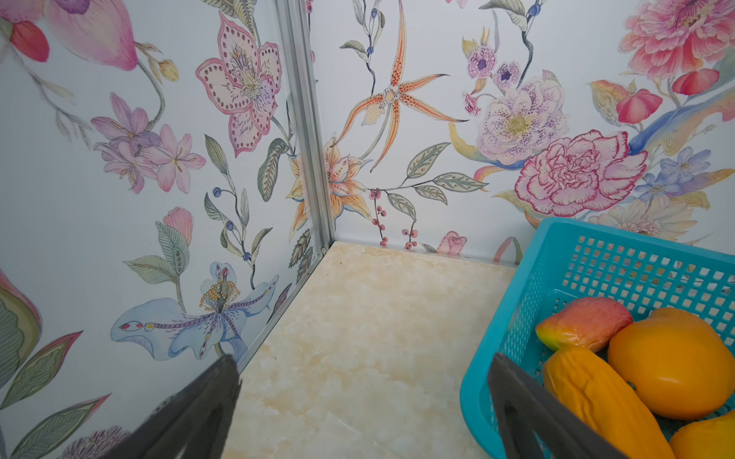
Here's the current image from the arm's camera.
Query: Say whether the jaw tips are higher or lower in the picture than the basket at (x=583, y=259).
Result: Lower.
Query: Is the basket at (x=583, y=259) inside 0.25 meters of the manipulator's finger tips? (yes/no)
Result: No.
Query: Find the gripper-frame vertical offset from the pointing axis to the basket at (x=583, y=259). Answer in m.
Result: Down: 0.124 meters.
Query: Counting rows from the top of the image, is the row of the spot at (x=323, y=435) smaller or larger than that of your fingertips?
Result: Larger.
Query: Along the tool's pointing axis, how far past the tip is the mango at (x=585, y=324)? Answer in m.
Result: 0.155 meters.
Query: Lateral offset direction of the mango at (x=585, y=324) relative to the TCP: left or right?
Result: Right.
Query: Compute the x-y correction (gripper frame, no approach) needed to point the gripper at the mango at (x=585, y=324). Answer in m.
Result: Right: 0.258 meters and down: 0.145 meters.
